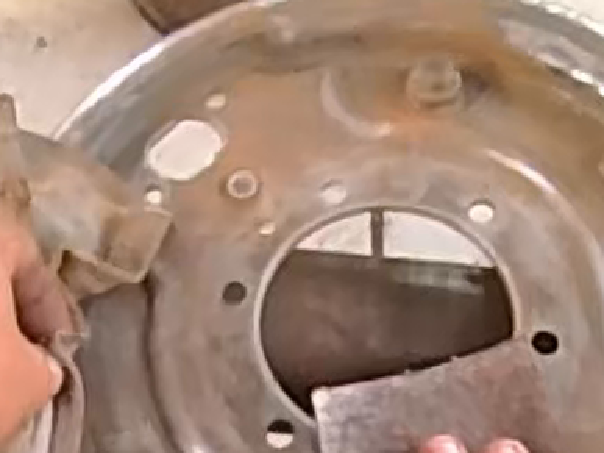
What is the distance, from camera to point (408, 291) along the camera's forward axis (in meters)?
0.485

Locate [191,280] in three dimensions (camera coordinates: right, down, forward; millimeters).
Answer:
(-42, 20, 468)

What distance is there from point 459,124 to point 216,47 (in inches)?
4.19

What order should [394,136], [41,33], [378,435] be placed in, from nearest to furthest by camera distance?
[378,435] < [394,136] < [41,33]

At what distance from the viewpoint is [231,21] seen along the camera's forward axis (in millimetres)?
510

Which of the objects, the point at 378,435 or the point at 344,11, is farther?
the point at 344,11

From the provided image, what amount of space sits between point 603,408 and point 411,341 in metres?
0.080

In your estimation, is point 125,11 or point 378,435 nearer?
point 378,435

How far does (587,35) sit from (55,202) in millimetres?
218

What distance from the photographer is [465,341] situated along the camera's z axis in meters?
0.484

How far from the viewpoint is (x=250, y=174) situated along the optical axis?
1.598 feet

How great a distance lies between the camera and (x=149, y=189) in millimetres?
490

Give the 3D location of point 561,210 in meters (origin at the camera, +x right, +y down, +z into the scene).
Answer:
(0.098, -0.006, 0.471)

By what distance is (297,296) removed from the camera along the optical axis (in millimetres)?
482

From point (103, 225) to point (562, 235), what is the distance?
17.5cm

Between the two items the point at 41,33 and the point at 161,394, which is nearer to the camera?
the point at 161,394

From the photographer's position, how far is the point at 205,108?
1.663ft

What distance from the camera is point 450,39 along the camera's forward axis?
0.505 meters

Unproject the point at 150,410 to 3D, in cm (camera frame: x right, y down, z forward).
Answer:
(-5.5, 6.6, 44.8)

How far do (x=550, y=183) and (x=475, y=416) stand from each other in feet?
0.332

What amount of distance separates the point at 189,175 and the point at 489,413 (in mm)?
151

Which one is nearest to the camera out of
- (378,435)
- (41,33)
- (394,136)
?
(378,435)

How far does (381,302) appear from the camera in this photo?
0.482m
